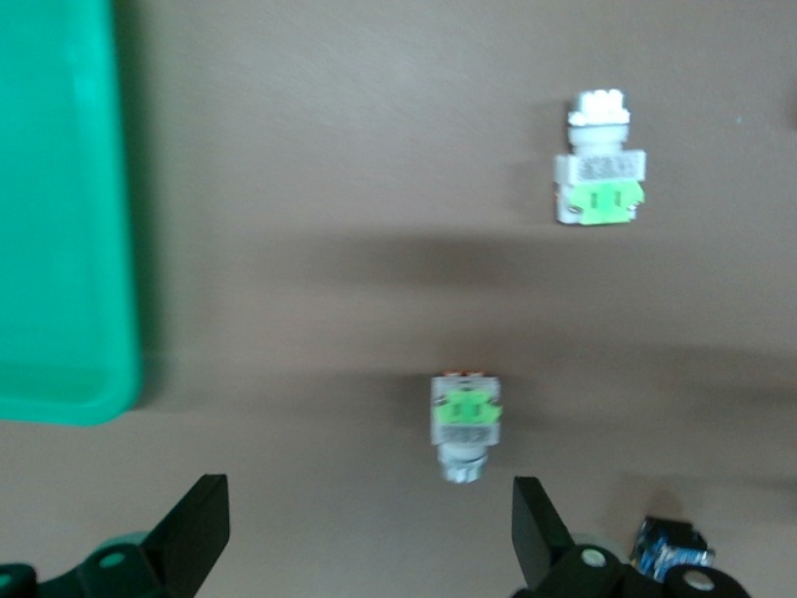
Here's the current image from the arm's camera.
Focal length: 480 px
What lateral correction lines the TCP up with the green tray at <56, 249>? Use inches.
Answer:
left 7.5 in
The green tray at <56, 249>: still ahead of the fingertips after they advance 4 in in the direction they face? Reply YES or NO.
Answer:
YES
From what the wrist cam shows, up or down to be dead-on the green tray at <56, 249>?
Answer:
up
